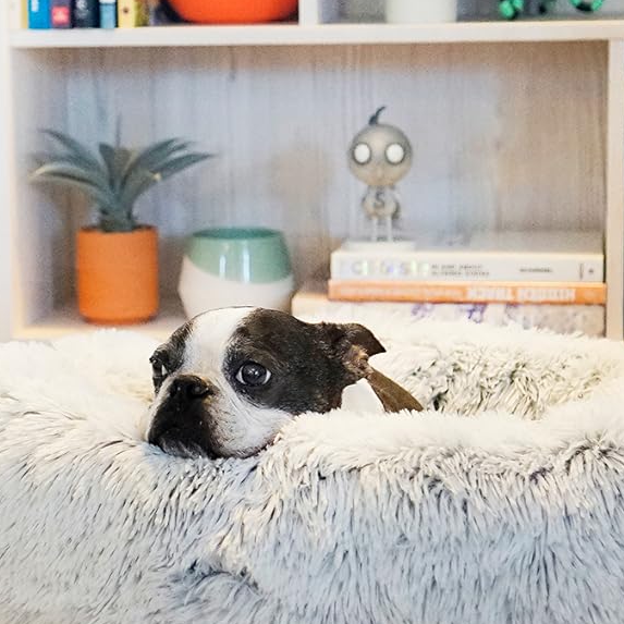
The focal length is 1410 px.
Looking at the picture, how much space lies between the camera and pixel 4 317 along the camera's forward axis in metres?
1.98

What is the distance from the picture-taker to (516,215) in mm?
2170

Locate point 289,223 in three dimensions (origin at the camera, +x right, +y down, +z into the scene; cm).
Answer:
(-4, -14, 223)

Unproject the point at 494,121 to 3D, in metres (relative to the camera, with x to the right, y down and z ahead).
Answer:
(0.28, -0.29, 2.15)

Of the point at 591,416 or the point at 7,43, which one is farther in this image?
the point at 7,43

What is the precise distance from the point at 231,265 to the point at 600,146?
60cm

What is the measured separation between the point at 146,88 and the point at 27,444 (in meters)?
1.07

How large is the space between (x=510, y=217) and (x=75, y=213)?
2.25 feet

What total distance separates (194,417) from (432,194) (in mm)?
1021

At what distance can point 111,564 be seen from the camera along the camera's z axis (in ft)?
3.89

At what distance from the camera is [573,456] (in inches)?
45.7

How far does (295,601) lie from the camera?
113cm

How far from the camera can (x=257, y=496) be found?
3.83 feet

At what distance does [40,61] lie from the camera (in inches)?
81.4

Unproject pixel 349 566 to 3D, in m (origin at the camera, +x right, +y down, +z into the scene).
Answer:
(0.03, 0.20, 1.13)

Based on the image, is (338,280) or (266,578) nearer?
(266,578)

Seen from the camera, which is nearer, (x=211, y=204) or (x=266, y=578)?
(x=266, y=578)

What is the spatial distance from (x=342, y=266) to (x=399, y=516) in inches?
32.9

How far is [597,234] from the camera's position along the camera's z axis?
2.09 meters

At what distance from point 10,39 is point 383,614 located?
1112 mm

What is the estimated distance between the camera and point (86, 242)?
204 cm
